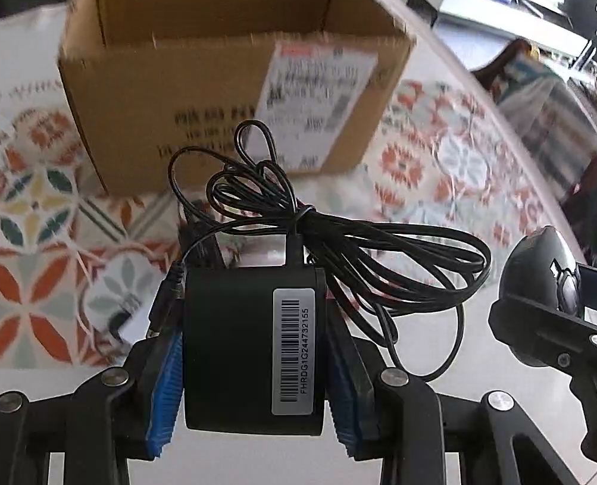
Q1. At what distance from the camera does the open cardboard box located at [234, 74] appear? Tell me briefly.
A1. About 0.199 m from the camera.

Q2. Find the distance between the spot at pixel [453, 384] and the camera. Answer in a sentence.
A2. It's about 0.271 m away.

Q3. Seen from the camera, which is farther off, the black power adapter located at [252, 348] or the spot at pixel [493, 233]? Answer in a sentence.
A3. My answer is the spot at pixel [493, 233].

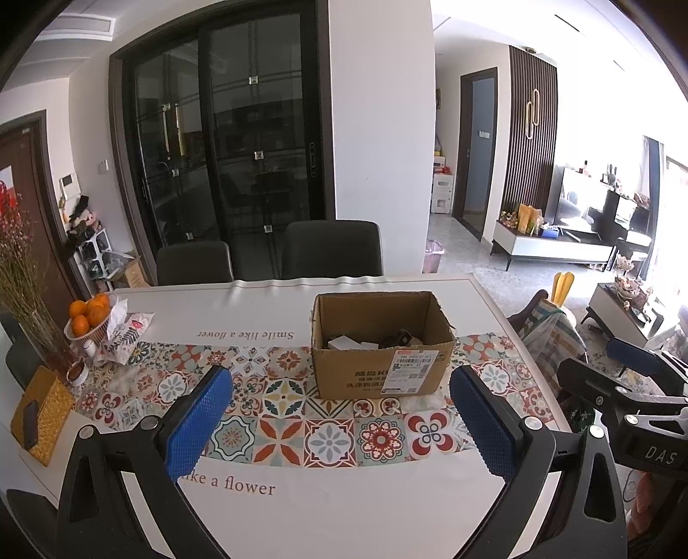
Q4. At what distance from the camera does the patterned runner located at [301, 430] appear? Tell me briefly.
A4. About 0.429 m from the camera.

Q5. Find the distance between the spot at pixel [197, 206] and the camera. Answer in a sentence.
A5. It's about 1.615 m away.

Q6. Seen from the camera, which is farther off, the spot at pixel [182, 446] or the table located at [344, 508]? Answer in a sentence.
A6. My answer is the table located at [344, 508].

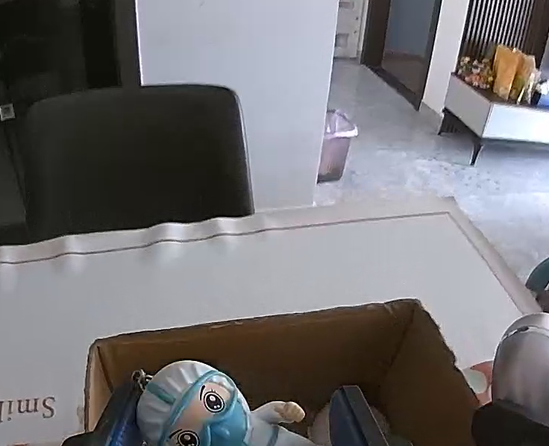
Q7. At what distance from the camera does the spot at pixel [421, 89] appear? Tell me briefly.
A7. About 2.825 m from the camera.

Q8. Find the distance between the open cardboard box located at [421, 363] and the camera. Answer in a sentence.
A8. It's about 0.313 m away.

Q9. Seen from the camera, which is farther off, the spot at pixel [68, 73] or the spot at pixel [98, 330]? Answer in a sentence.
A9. My answer is the spot at pixel [68, 73].

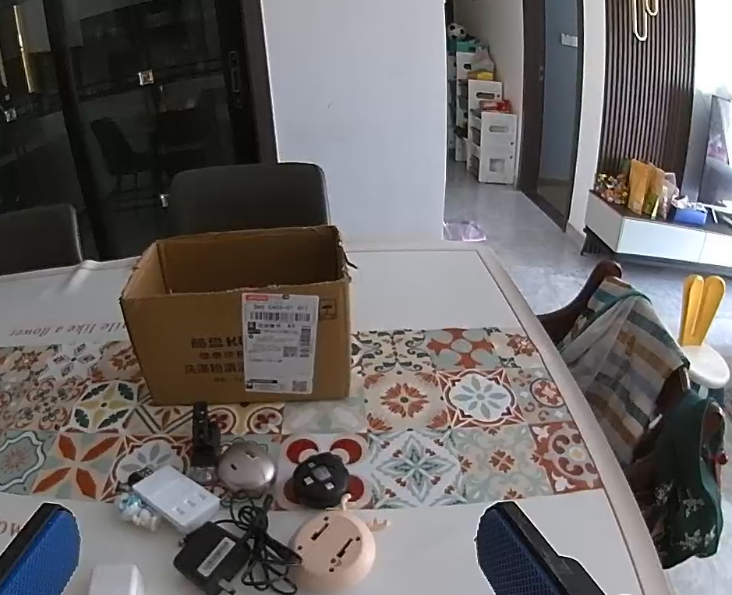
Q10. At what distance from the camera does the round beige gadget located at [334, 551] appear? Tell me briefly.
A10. About 0.331 m from the camera.

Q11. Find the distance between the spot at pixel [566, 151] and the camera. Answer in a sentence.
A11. It's about 3.549 m away.

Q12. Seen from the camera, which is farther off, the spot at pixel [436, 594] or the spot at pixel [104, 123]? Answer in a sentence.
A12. My answer is the spot at pixel [104, 123].

